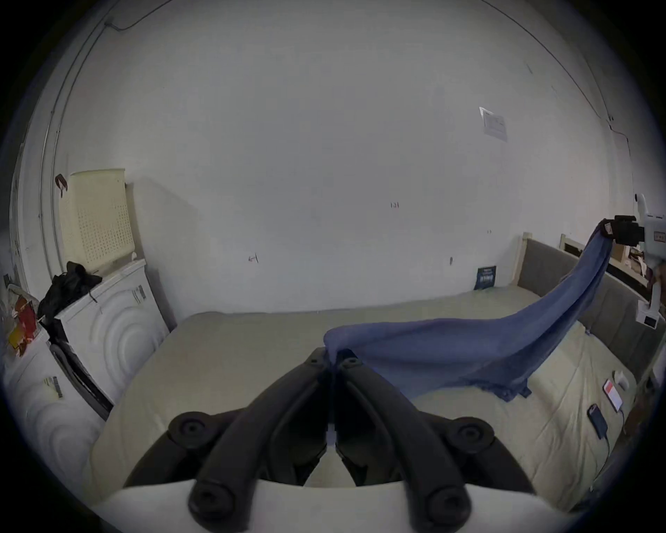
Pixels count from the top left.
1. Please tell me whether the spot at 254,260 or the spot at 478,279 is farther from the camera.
the spot at 478,279
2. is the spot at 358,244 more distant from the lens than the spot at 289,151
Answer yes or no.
yes
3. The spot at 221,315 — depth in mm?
866 mm
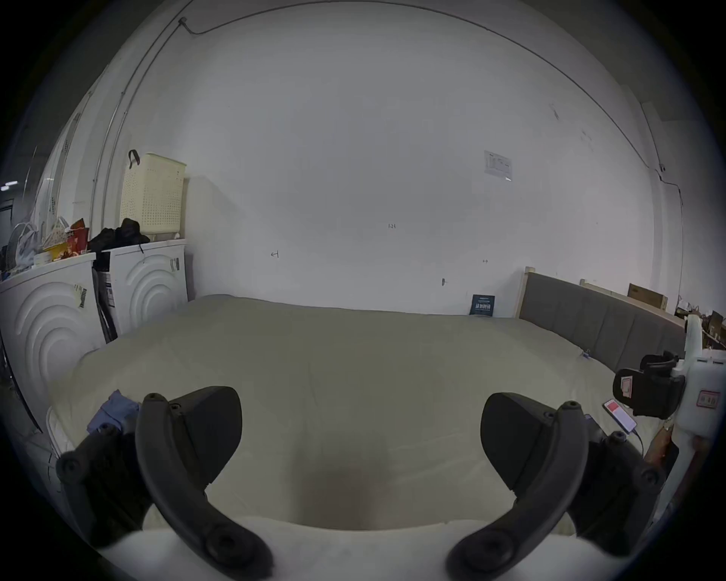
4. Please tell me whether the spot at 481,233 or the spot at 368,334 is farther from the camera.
the spot at 481,233
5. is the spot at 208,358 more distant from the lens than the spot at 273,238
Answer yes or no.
no
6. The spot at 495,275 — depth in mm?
1191 mm
